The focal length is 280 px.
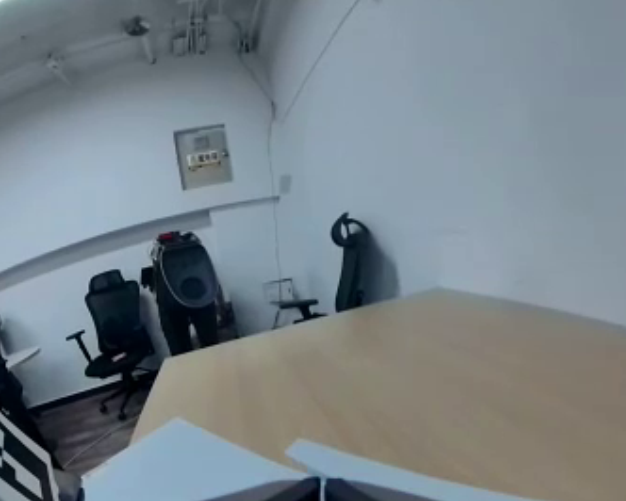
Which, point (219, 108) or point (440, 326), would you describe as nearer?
point (440, 326)

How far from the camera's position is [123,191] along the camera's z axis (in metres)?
2.50

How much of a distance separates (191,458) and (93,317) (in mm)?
2670

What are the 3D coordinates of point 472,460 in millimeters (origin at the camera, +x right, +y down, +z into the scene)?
(177, 218, 223)

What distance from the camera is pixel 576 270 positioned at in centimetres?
58.8

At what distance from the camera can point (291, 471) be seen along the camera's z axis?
0.852 ft

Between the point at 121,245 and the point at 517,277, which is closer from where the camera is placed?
the point at 517,277

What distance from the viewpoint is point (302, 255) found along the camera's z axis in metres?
2.64

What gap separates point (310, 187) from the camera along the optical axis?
2252 mm

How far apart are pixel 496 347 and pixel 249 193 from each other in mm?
2693

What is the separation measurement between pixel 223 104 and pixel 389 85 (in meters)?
2.09

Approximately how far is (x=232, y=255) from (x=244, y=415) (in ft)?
8.38

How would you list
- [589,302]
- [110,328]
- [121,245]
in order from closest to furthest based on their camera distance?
[589,302] < [110,328] < [121,245]

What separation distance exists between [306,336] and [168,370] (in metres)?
0.39

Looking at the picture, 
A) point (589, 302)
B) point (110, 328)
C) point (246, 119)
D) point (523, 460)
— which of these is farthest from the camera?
point (246, 119)

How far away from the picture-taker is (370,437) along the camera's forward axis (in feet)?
0.98

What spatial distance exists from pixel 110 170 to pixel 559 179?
3169 millimetres

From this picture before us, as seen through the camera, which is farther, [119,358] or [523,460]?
[119,358]

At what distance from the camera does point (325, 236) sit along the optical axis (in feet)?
6.97

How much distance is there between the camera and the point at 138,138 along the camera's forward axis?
255.1 centimetres

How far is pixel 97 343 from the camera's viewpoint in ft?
7.88

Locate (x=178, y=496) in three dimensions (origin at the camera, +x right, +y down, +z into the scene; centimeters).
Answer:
(-16.8, 27.5, 23.4)

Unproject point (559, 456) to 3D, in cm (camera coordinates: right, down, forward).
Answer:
(27.3, 20.3, 18.9)
